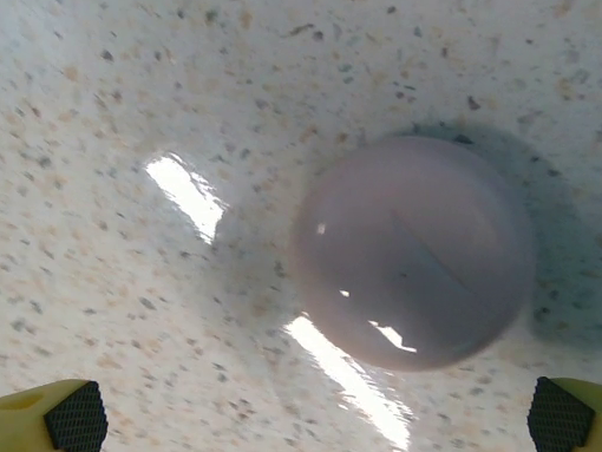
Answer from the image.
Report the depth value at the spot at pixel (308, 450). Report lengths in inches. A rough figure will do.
I'd say 5 inches.

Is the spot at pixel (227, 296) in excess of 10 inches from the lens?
No

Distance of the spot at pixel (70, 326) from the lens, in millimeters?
That's 138 millimeters.

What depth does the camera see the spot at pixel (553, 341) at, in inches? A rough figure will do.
About 4 inches from the camera.

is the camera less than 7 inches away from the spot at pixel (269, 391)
Yes

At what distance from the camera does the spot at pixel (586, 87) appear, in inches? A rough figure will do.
I'd estimate 4 inches.

